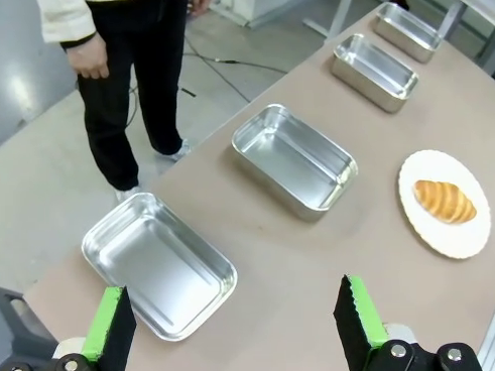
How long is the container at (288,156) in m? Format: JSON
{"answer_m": 0.189}
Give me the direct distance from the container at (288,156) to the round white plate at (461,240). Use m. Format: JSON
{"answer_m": 0.353}
